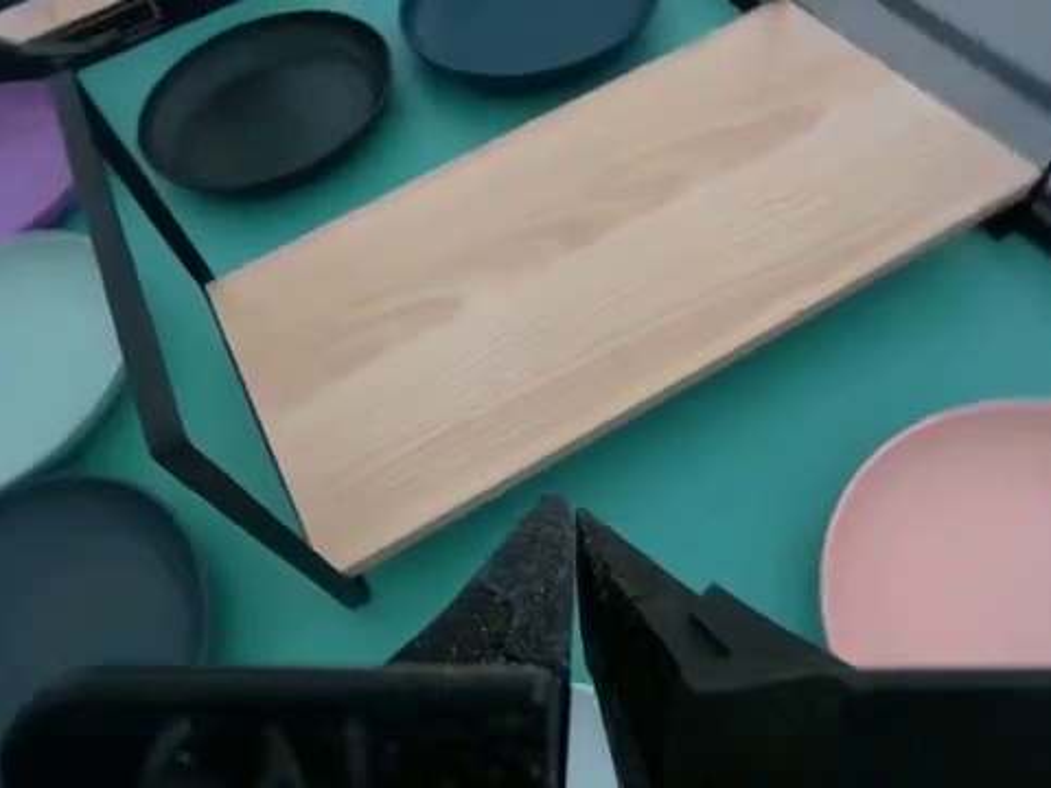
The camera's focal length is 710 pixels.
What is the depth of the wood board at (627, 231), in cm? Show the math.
True size ≈ 40.3 cm
Opposite edges: (270, 436), (899, 77)
Size in pixels = √((899 - 270)² + (436 - 77)²) = 724 px
Depth = focal length · true size / size in pixels = 710 · 40.3 / 724 = 39.5 cm
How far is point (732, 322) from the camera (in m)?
0.340
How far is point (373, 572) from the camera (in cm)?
34.9
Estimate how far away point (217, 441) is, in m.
0.397
